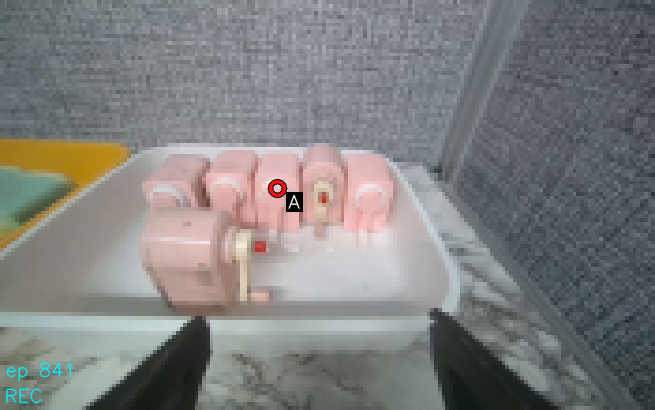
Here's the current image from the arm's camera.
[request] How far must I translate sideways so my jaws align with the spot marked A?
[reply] Estimate: 0.049 m left.
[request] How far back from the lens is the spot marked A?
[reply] The camera is 0.256 m from the spot marked A.
